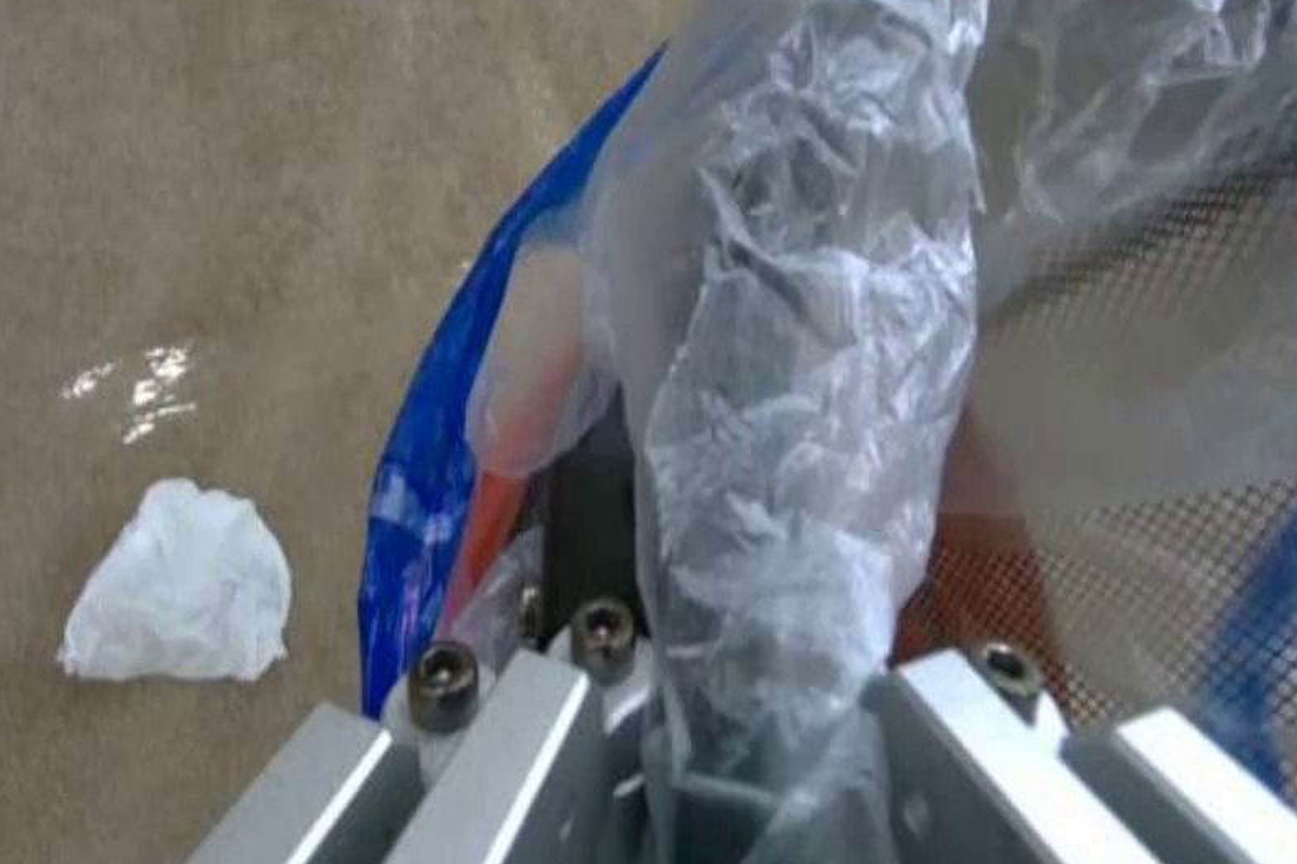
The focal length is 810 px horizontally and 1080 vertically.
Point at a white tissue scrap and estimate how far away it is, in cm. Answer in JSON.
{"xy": [186, 599], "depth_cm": 43.2}
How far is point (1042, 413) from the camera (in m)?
0.201
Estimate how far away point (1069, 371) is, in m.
0.192
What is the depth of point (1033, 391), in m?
0.198
